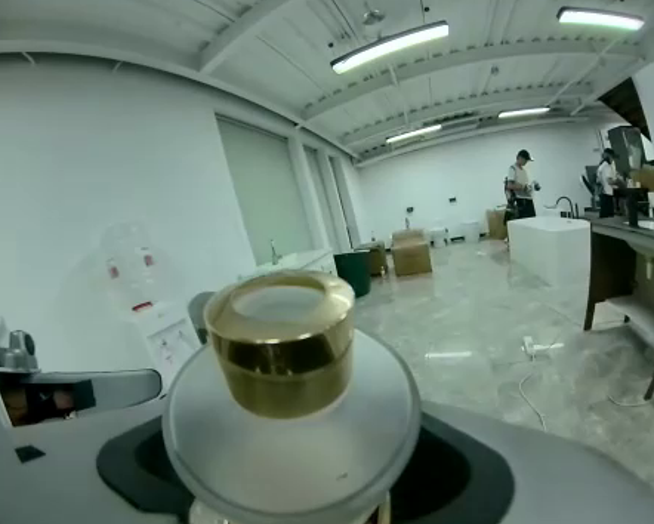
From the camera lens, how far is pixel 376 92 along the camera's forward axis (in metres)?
2.73

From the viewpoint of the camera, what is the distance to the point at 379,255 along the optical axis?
3751mm

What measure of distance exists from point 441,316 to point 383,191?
13.467 feet

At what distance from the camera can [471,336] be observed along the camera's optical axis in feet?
4.94

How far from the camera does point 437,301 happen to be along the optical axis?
90.61 inches

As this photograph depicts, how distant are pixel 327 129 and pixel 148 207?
364.2 centimetres

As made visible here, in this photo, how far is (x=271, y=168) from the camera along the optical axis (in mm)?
2756

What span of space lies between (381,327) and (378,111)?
371.9 cm

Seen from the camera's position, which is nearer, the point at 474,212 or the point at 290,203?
the point at 290,203

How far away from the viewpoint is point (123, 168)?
1052mm

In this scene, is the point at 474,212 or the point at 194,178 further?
the point at 474,212

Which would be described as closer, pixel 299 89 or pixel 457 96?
pixel 299 89

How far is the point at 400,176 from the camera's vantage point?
5210 millimetres

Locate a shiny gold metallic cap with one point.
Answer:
(280, 341)

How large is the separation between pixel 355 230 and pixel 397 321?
2895 mm

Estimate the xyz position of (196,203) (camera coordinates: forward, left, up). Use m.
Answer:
(1.542, 0.995, 0.468)

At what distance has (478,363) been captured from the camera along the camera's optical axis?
3.965 feet

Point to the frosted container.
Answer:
(289, 430)

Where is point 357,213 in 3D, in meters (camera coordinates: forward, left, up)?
(4.838, -0.659, 1.037)
